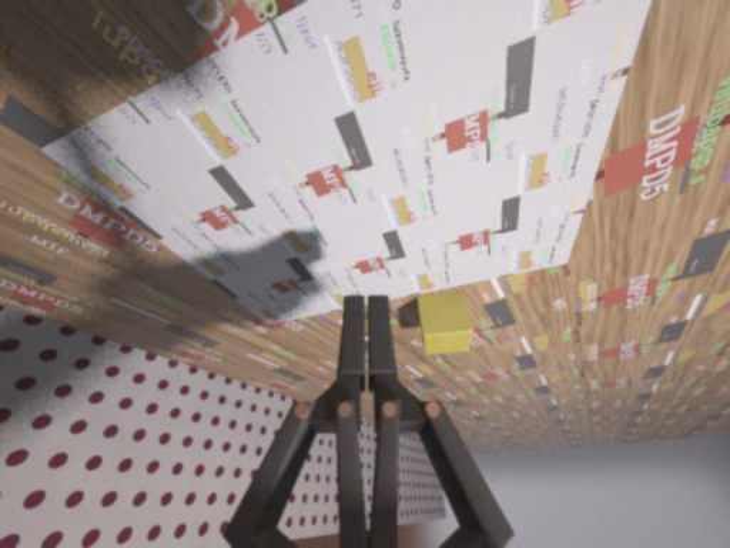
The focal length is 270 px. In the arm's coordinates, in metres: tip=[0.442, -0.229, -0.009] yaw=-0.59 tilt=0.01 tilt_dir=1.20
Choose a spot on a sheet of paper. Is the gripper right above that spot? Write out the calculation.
Sheet of paper: at (371, 147)
Where the gripper would land: (365, 214)
Error right in the image ≈ 0.004 m
Error up in the image ≈ 0.046 m
Image right, in the arm's axes = (cos(yaw), sin(yaw)) = (cos(-0.59), sin(-0.59)) = (0.831, -0.556)
Image up, in the arm's axes = (-sin(yaw), cos(yaw)) = (0.556, 0.831)
Move = error right · image right + error up · image up = 0.004 · (0.831, -0.556) + 0.046 · (0.556, 0.831) = (0.029, 0.036) m
Target = tip + move = (0.442, -0.229) + (0.029, 0.036) = (0.471, -0.193) m
Length of the move = √(0.029² + 0.036²) = 0.046 m
Lined up (within 0.02 m)? 0.046 ≥ 0.02, so no
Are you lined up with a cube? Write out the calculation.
Cube: at (444, 323)
Where the gripper would land: (365, 214)
Error right in the image ≈ 0.069 m
Error up in the image ≈ -0.094 m
Image right, in the arm's axes = (cos(yaw), sin(yaw)) = (cos(-0.59), sin(-0.59)) = (0.831, -0.556)
Image up, in the arm's axes = (-sin(yaw), cos(yaw)) = (0.556, 0.831)
Move = error right · image right + error up · image up = 0.069 · (0.831, -0.556) + (-0.094) · (0.556, 0.831) = (0.005, -0.116) m
Target = tip + move = (0.442, -0.229) + (0.005, -0.116) = (0.447, -0.345) m
Length of the move = √(0.005² + (-0.116)²) = 0.116 m
Lined up (within 0.02 m)? 0.116 ≥ 0.02, so no
